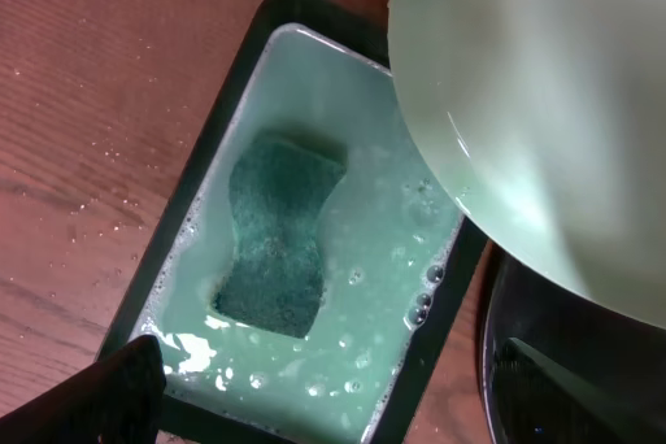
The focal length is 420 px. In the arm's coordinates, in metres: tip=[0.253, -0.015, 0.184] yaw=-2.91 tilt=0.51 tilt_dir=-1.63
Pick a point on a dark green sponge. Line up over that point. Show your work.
Dark green sponge: pixel (281, 236)
Where the gripper would land: (282, 270)
Gap right in the picture ≈ -0.001 m
Gap up in the picture ≈ 0.022 m
Picture right, in the arm's axes = (cos(yaw), sin(yaw)) = (cos(-2.91), sin(-2.91)) = (-0.973, -0.230)
Picture up, in the arm's axes = (-sin(yaw), cos(yaw)) = (0.230, -0.973)
Move = gap right · picture right + gap up · picture up = -0.001 · (-0.973, -0.230) + 0.022 · (0.230, -0.973) = (0.006, -0.021) m
New position = tip + move = (0.253, -0.015) + (0.006, -0.021) = (0.259, -0.036) m
Length of the move = √(0.006² + (-0.021)²) = 0.022 m
Lined up before the move (within 0.02 m)? 0.022 ≥ 0.02, so no
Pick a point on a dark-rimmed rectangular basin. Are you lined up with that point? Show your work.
Dark-rimmed rectangular basin: pixel (191, 223)
Where the gripper would land: (282, 270)
Gap right in the picture ≈ -0.059 m
Gap up in the picture ≈ 0.030 m
Picture right, in the arm's axes = (cos(yaw), sin(yaw)) = (cos(-2.91), sin(-2.91)) = (-0.973, -0.230)
Picture up, in the arm's axes = (-sin(yaw), cos(yaw)) = (0.230, -0.973)
Move = gap right · picture right + gap up · picture up = -0.059 · (-0.973, -0.230) + 0.030 · (0.230, -0.973) = (0.064, -0.016) m
New position = tip + move = (0.253, -0.015) + (0.064, -0.016) = (0.317, -0.031) m
Length of the move = √(0.064² + (-0.016)²) = 0.066 m
Lined up (within 0.02 m)? 0.066 ≥ 0.02, so no
